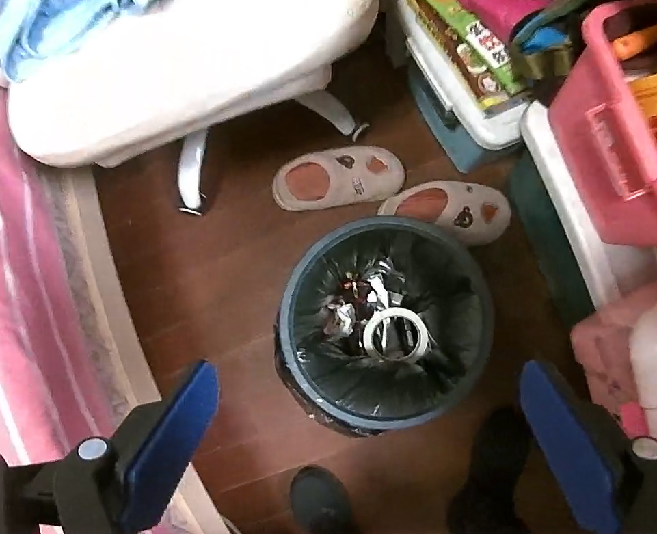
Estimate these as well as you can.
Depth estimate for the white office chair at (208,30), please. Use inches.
roughly 15.2 inches
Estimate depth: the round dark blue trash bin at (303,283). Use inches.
roughly 21.7 inches
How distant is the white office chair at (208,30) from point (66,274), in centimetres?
roughly 40.7 centimetres
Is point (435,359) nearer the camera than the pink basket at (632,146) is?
no
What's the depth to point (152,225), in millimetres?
roughly 873 millimetres
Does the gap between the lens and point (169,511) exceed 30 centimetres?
yes
